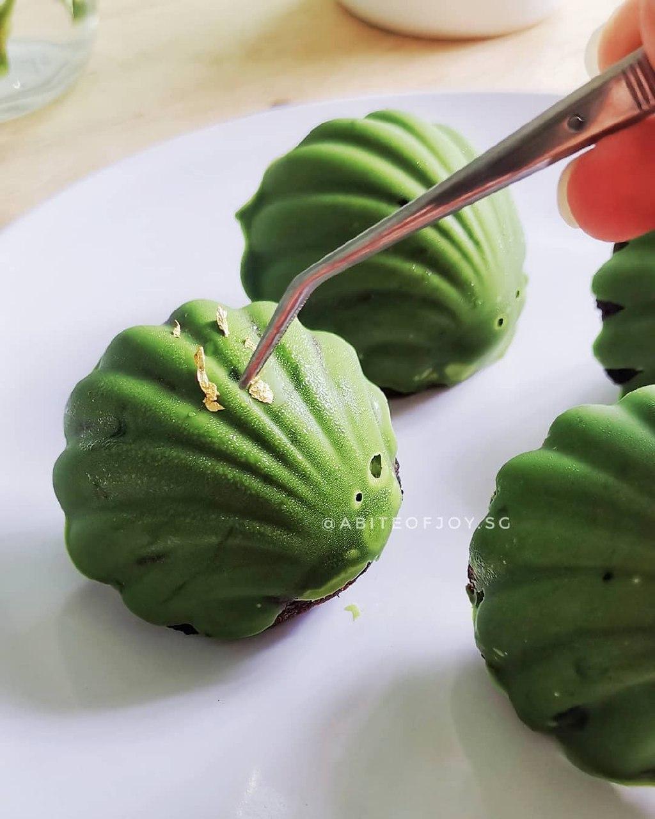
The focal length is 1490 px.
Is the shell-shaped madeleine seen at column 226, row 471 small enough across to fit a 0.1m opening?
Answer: Yes
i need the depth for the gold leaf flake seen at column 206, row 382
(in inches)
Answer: 9.4
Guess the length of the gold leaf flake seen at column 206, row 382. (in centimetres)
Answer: 1.0
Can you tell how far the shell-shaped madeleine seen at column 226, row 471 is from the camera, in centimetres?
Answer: 23.3
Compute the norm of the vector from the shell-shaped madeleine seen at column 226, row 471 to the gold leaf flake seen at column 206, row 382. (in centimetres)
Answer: 1.5
